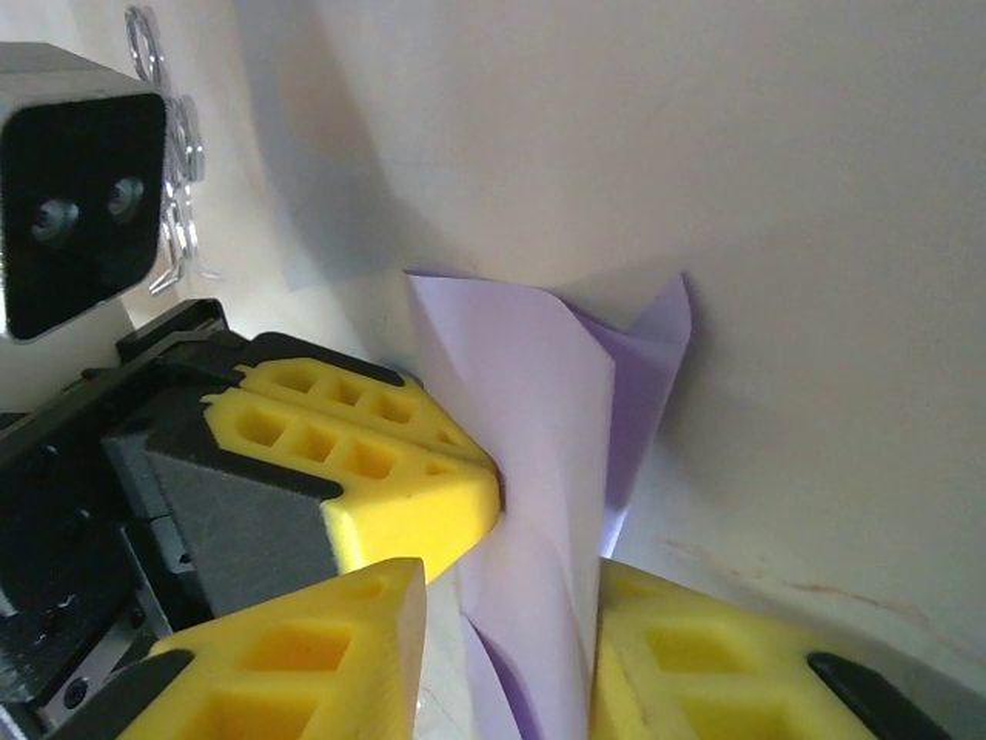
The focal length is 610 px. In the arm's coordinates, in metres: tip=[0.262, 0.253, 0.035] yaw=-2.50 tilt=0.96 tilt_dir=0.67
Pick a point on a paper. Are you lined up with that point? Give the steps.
Paper: at (546, 386)
Spot straight below the gripper: (589, 537)
Gap right in the image ≈ -0.017 m
Gap up in the image ≈ 0.021 m
Image right, in the arm's axes = (cos(yaw), sin(yaw)) = (cos(-2.50), sin(-2.50)) = (-0.801, -0.598)
Image up, in the arm's axes = (-sin(yaw), cos(yaw)) = (0.598, -0.801)
Move = gap right * image right + gap up * image up = -0.017 * (-0.801, -0.598) + 0.021 * (0.598, -0.801) = (0.026, -0.007) m
New position = tip + move = (0.262, 0.253) + (0.026, -0.007) = (0.288, 0.246) m
Length of the move = sqrt(0.026^2 + (-0.007)^2) = 0.027 m
Lined up (within 0.02 m)? 0.027 >= 0.02, so no
